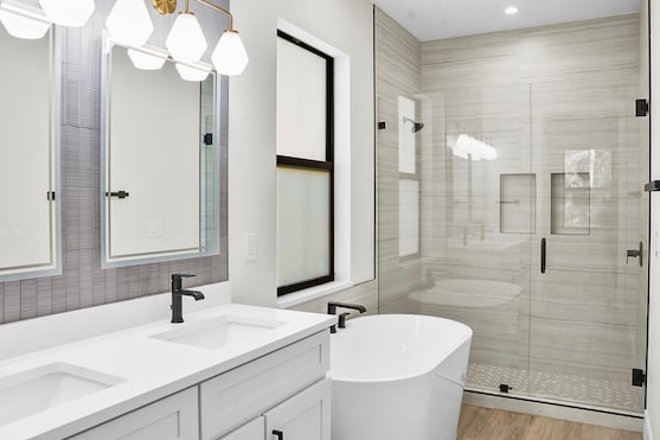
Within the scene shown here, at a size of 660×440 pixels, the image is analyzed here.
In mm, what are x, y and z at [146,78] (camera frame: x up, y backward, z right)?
(479, -1847, -625)

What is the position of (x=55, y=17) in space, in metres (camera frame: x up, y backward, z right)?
(0.55, -1.48, -0.75)

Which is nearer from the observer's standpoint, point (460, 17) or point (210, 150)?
point (210, 150)

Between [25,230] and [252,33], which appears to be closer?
[25,230]

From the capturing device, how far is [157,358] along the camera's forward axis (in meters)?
1.36

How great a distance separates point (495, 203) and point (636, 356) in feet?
3.86

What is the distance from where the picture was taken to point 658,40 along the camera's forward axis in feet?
7.81

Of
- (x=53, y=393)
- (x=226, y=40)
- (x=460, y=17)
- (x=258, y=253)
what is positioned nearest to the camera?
(x=53, y=393)

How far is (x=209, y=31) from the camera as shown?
2126 millimetres

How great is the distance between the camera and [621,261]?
10.4ft

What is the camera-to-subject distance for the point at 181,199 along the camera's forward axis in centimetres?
199

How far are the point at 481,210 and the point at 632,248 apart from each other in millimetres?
874

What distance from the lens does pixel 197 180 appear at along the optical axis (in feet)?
6.74

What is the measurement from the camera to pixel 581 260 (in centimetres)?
329

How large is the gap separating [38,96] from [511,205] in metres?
2.78

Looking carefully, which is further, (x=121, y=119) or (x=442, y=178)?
(x=442, y=178)

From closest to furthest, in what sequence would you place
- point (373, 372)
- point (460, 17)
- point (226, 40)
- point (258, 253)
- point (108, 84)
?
1. point (108, 84)
2. point (226, 40)
3. point (258, 253)
4. point (373, 372)
5. point (460, 17)

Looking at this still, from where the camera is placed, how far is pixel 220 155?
85.7 inches

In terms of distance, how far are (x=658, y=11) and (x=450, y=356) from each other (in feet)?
5.84

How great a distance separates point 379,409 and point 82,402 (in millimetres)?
1470

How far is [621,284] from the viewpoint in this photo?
317 cm

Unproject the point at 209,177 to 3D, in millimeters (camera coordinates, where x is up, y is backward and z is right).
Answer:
(165, -2102, -468)

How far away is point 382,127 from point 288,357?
2254 millimetres
